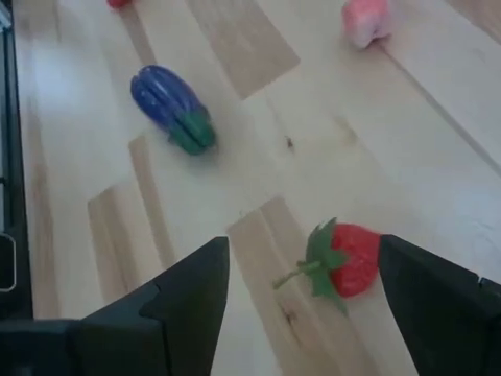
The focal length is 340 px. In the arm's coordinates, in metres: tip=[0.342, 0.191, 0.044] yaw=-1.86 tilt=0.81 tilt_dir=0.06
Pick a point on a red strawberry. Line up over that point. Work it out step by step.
Red strawberry: at (343, 262)
Spot straight below the gripper: (329, 267)
Offset right in the image: about 0.006 m
Offset up in the image: about 0.001 m
Image right, in the arm's axes = (cos(yaw), sin(yaw)) = (cos(-1.86), sin(-1.86)) = (-0.285, -0.958)
Image up, in the arm's axes = (-sin(yaw), cos(yaw)) = (0.958, -0.285)
Move = offset right * image right + offset up * image up = 0.006 * (-0.285, -0.958) + 0.001 * (0.958, -0.285) = (-0.001, -0.006) m
Target = tip + move = (0.342, 0.191) + (-0.001, -0.006) = (0.341, 0.185) m
Length of the move = sqrt((-0.001)^2 + (-0.006)^2) = 0.006 m
Lined up to begin with (within 0.02 m)? 0.006 < 0.02, so yes
